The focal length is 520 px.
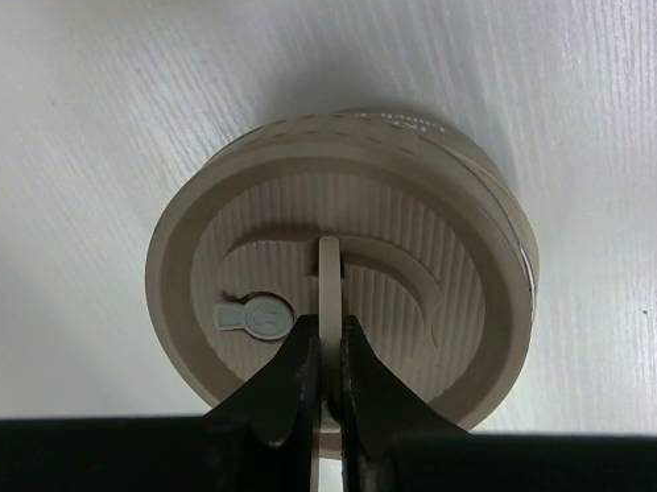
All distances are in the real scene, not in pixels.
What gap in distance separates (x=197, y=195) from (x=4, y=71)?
0.401 ft

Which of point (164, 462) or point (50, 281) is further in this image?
point (50, 281)

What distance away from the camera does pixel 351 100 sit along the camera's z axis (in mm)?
193

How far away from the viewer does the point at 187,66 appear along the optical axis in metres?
0.19

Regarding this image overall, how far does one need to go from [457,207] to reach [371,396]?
0.06m

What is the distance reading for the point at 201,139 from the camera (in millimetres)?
207

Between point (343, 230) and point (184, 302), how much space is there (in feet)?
0.19

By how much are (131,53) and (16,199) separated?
0.09 metres

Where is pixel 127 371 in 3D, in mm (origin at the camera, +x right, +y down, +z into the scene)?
(-112, 70, 283)

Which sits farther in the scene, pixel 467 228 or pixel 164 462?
pixel 467 228

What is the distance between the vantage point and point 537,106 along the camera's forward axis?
18.7 cm

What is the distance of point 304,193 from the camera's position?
0.14m

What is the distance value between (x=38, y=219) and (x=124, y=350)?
0.270 feet

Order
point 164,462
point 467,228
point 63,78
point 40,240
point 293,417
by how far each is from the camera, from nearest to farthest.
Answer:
point 164,462, point 293,417, point 467,228, point 63,78, point 40,240

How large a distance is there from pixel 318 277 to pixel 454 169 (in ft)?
0.14

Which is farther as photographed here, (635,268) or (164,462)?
(635,268)

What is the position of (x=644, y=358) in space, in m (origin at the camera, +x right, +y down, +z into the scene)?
(0.149, 0.053, 0.241)

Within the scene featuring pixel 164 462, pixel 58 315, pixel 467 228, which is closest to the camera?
pixel 164 462

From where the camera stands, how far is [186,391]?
0.29 meters

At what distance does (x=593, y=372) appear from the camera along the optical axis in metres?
0.25

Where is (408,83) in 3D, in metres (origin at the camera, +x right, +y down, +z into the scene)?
(0.029, -0.058, 0.188)

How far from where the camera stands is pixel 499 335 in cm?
14.2

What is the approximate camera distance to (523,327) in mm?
139
